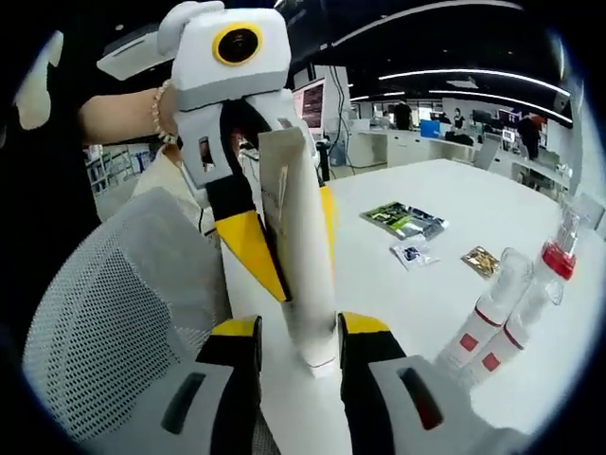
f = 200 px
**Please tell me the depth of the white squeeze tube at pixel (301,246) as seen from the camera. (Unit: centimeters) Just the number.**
8.0

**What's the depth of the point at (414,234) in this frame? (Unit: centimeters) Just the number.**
31.5

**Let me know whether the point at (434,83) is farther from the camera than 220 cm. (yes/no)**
Yes

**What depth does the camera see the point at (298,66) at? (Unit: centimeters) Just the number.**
55.2

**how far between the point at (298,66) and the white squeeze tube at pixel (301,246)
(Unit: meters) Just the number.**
0.756

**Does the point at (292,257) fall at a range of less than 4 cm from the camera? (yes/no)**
No

